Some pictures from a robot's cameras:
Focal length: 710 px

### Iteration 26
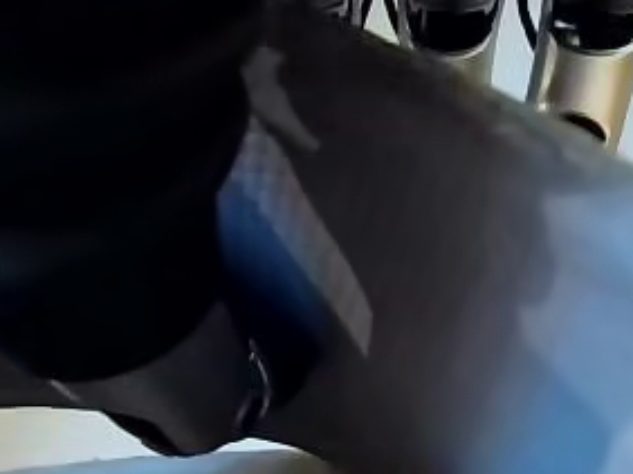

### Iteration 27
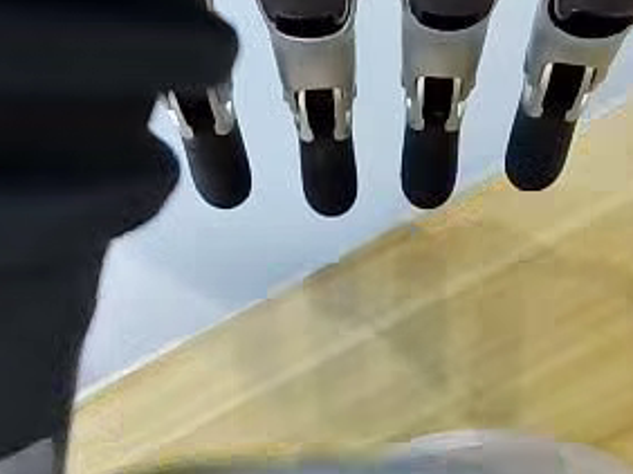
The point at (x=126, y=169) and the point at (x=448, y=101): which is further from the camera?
The point at (x=448, y=101)

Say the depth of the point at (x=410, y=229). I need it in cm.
20.7 cm

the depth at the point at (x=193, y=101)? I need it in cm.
14.8 cm

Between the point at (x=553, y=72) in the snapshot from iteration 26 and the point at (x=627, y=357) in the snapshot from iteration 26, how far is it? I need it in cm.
5.2 cm

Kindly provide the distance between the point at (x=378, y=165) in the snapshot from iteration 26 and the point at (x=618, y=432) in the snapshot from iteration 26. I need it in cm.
6.3 cm

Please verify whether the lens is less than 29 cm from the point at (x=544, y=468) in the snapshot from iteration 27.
Yes

